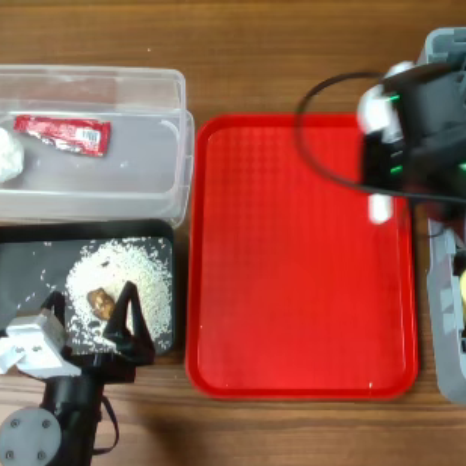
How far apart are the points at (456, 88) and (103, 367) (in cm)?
41.9
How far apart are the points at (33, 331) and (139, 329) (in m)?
0.113
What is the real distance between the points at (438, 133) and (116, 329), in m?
0.355
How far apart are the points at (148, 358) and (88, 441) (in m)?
0.100
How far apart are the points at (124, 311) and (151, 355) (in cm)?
5.6
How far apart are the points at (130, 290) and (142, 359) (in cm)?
7.4
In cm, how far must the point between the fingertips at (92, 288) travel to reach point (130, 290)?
5.4
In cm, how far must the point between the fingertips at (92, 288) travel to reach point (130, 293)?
5.5
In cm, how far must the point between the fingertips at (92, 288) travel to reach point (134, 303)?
5.8
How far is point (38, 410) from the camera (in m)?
0.597
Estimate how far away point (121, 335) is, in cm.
67.2
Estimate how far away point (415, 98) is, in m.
0.605
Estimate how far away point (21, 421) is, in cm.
59.3
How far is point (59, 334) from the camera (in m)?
0.766
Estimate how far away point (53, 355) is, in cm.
69.0
